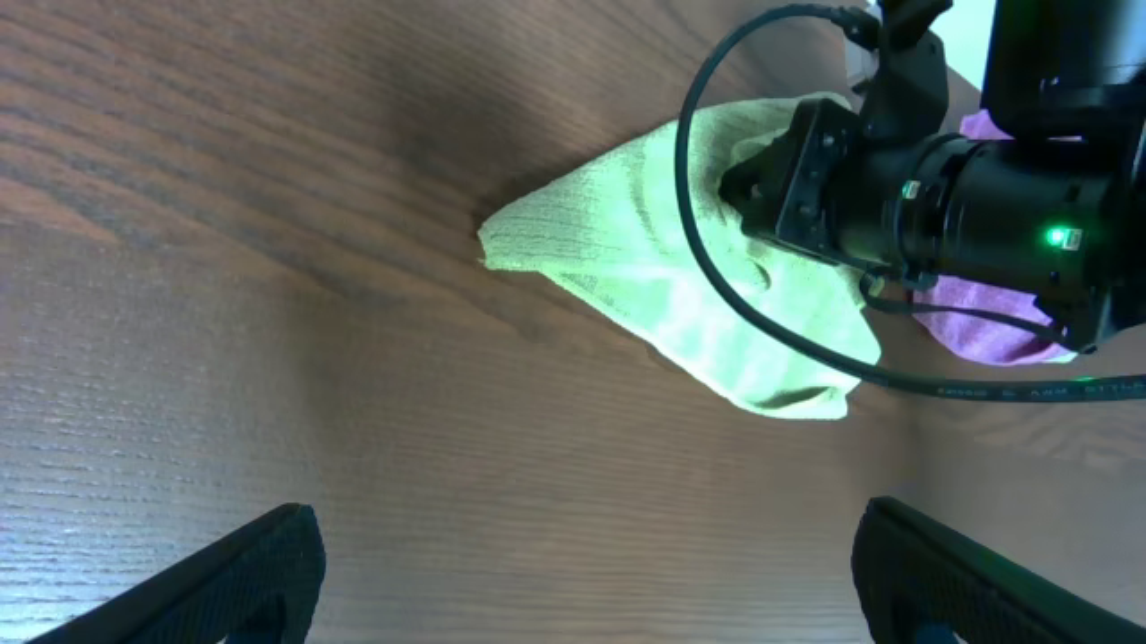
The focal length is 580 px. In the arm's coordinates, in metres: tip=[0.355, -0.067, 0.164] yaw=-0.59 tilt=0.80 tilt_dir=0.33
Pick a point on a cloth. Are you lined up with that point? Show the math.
Cloth: at (591, 233)
Spot straight below the gripper: (351, 457)
Offset right in the picture ≈ 0.105 m
Offset up in the picture ≈ 0.110 m
Picture right, in the arm's axes = (cos(yaw), sin(yaw)) = (cos(-0.59), sin(-0.59)) = (0.831, -0.556)
Picture up, in the arm's axes = (-sin(yaw), cos(yaw)) = (0.556, 0.831)
Move = offset right × picture right + offset up × picture up = 0.105 × (0.831, -0.556) + 0.110 × (0.556, 0.831) = (0.148, 0.033) m
Goal = tip + move = (0.355, -0.067) + (0.148, 0.033) = (0.503, -0.034) m
Length of the move = √(0.148² + 0.033²) = 0.152 m
Lined up (within 0.02 m)? 0.152 ≥ 0.02, so no
